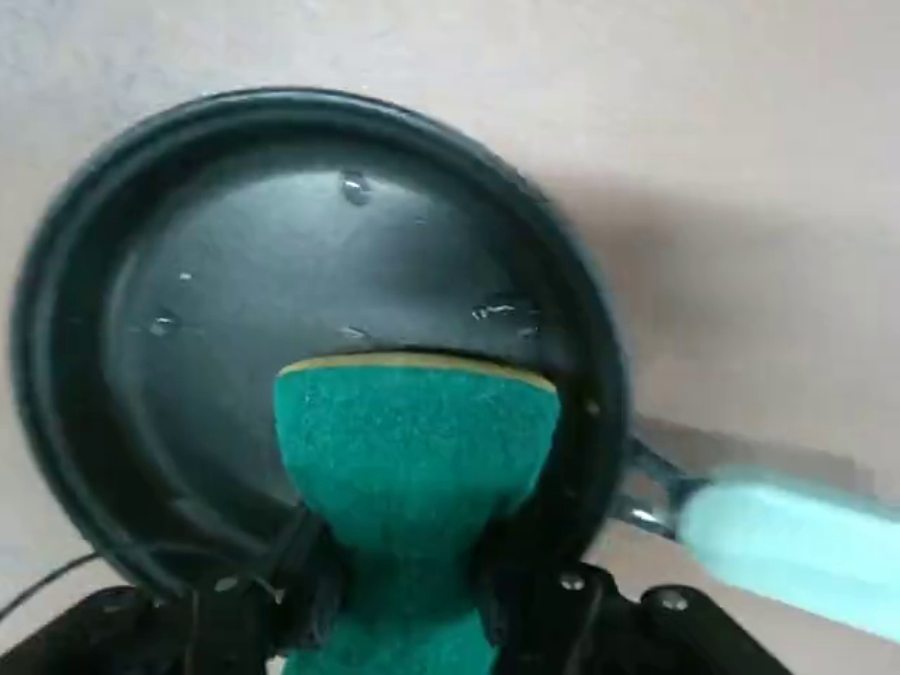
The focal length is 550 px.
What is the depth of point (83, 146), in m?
0.152
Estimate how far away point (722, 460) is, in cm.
16.2
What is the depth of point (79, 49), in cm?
14.4
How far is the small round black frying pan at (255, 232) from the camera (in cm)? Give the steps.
Physical size ≈ 15.3 cm
Opposite edges: (13, 331), (609, 314)
Apparent size = √((609 − 13)² + (331 − 314)²) = 596 px
Distance from the camera = focal length × physical size / apparent size = 550 × 15.3 / 596 = 14.1 cm
